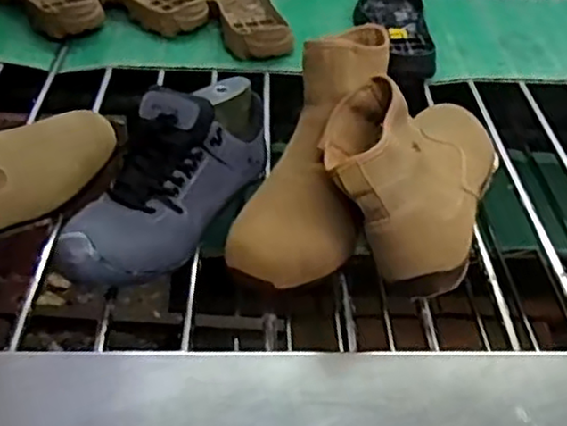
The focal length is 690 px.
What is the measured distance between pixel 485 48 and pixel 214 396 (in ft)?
2.269

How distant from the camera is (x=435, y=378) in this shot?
518 mm

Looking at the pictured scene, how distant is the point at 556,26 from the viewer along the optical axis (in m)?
1.055

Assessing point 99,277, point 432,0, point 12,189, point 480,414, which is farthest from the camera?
point 432,0

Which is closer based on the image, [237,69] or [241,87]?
[241,87]

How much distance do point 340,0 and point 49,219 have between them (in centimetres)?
63.0

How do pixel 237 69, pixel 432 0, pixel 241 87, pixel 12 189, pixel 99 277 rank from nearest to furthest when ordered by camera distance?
1. pixel 99 277
2. pixel 12 189
3. pixel 241 87
4. pixel 237 69
5. pixel 432 0

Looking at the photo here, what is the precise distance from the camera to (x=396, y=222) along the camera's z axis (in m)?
0.565

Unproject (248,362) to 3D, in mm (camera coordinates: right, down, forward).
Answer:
(-27, 114, 530)

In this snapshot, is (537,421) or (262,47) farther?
(262,47)

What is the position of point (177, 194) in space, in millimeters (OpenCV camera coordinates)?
(-94, -17, 610)

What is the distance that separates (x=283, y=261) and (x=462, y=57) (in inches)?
20.66

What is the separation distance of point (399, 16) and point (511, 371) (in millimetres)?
652

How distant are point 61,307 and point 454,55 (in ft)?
2.064

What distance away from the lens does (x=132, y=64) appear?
2.981 ft

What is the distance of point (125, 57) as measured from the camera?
91.7 centimetres

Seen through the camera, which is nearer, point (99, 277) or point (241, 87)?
point (99, 277)

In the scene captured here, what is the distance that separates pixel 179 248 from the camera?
2.009 feet

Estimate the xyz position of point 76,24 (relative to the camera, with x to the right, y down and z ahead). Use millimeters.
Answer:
(-285, -259, 936)

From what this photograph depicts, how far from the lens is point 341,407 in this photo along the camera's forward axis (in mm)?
499

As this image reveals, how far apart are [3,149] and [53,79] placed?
0.295 metres

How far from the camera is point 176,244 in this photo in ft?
2.003

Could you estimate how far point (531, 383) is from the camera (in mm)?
521
